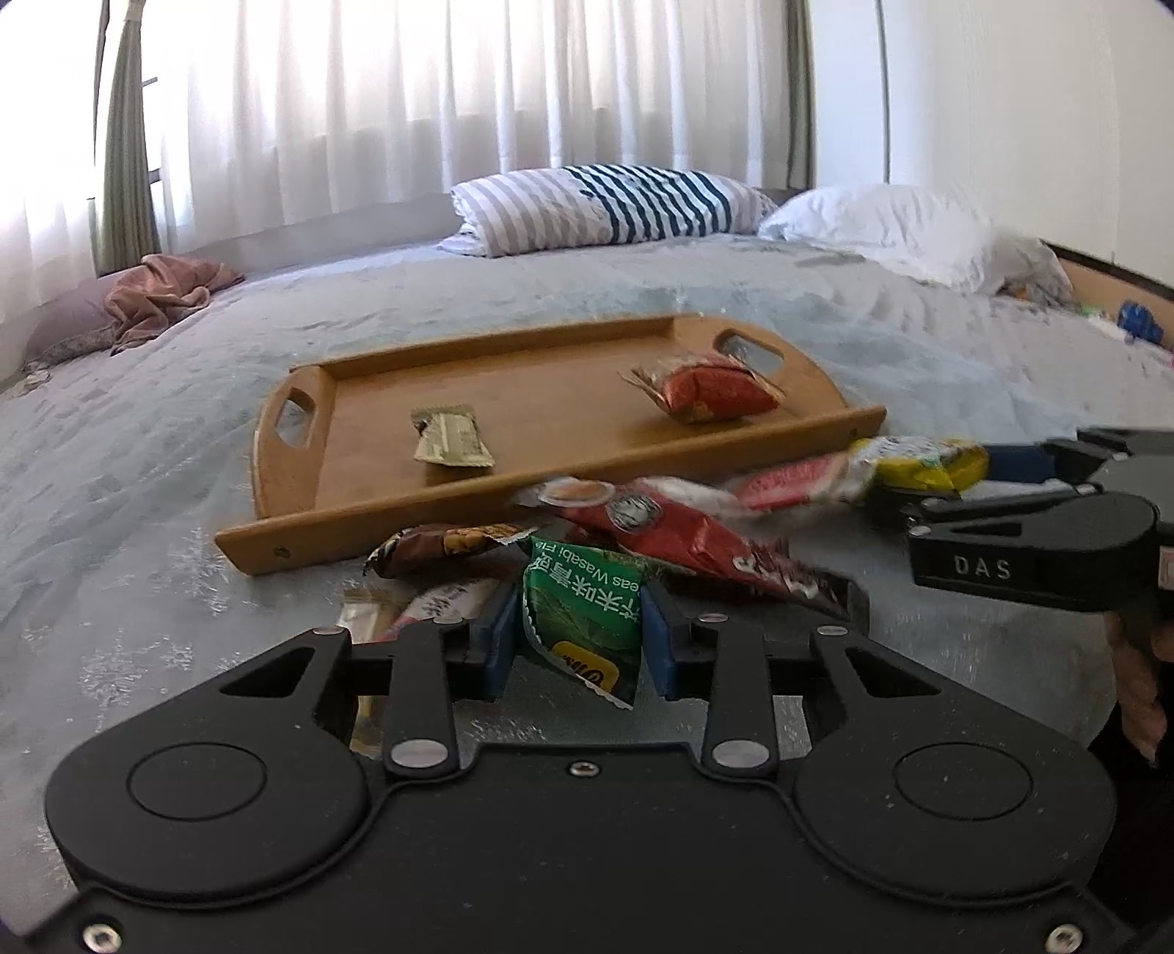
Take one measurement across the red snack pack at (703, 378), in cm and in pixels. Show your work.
Actual size ≈ 4.1 cm
Opposite edges: (701, 354), (707, 422)
Apparent size = √((707 - 701)² + (422 - 354)²) = 68 px
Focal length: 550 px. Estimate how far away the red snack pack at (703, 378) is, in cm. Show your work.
Depth = focal length × actual size / apparent size = 550 × 4.1 / 68 = 33.2 cm
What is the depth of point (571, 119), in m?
1.513
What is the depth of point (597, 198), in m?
1.265
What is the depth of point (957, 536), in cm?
14.3
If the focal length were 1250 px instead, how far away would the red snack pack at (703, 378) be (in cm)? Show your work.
Depth = focal length × actual size / apparent size = 1250 × 4.1 / 68 = 75.4 cm
